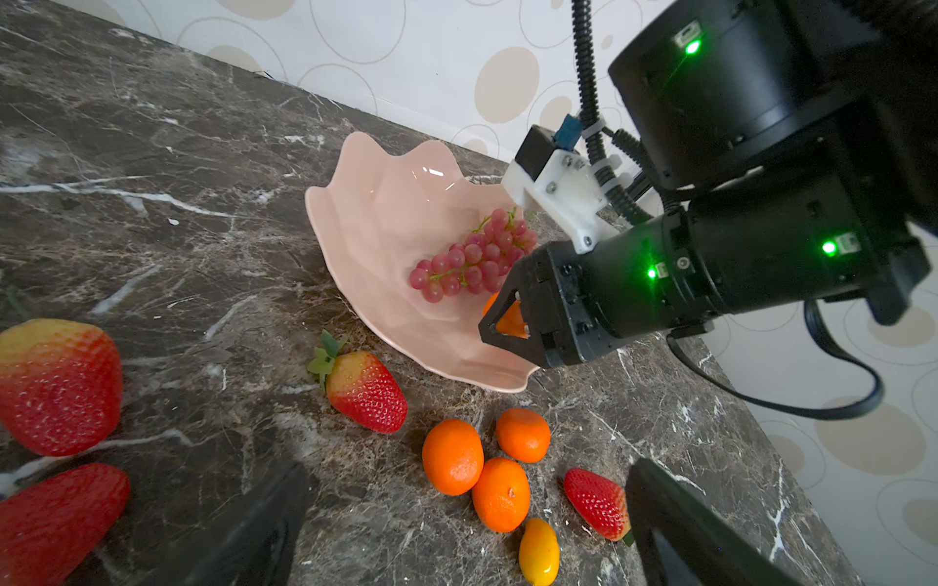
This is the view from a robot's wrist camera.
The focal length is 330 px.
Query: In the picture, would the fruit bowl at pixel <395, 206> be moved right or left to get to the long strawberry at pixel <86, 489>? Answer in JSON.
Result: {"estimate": "left"}
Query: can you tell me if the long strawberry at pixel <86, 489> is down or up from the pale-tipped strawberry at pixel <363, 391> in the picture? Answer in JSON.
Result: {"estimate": "down"}
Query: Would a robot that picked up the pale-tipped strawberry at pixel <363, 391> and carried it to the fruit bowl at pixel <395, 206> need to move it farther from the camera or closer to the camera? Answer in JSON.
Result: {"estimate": "farther"}
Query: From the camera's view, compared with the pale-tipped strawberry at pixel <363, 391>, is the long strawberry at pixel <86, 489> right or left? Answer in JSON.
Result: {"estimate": "left"}
